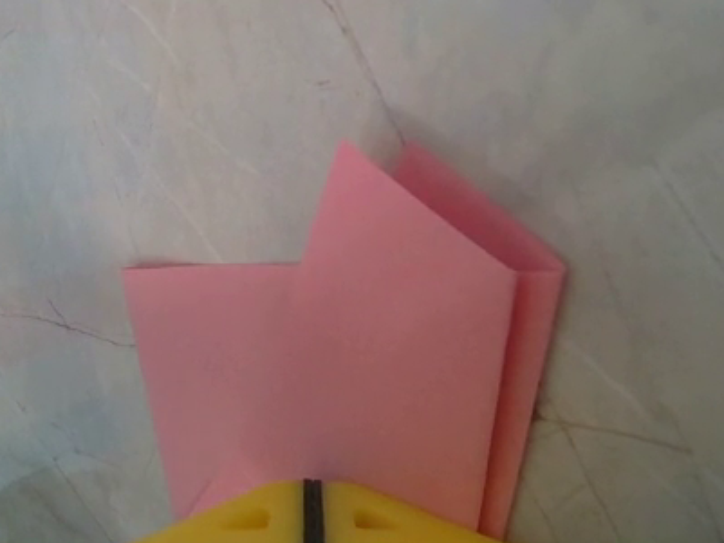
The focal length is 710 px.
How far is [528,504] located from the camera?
0.244 feet

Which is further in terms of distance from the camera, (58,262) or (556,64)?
(58,262)

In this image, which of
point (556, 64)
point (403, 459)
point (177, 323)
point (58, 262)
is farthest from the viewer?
point (58, 262)

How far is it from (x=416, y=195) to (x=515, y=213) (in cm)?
1.1

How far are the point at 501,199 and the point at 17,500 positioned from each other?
164 millimetres

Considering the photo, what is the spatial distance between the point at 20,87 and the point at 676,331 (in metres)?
0.113

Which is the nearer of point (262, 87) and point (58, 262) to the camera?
point (262, 87)

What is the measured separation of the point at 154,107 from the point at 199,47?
1.4 centimetres

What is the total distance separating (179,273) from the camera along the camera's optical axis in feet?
0.334

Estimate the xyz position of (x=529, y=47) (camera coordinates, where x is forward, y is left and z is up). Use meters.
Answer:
(0.061, -0.014, 0.019)

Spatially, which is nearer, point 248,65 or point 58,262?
point 248,65

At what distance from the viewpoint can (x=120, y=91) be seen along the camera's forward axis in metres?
0.102

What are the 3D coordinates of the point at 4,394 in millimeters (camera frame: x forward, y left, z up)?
(164, 86, -30)

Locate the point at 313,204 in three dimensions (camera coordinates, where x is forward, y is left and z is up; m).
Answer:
(0.083, 0.006, 0.008)

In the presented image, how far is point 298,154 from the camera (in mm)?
82

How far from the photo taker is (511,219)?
6.7cm

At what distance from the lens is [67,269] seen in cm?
12.7

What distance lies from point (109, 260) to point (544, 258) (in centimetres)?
7.8

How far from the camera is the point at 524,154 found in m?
0.064

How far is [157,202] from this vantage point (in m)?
0.103

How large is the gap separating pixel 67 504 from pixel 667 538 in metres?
0.133

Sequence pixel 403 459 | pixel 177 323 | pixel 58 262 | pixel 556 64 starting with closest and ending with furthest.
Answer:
pixel 556 64 → pixel 403 459 → pixel 177 323 → pixel 58 262

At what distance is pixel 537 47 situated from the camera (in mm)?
61
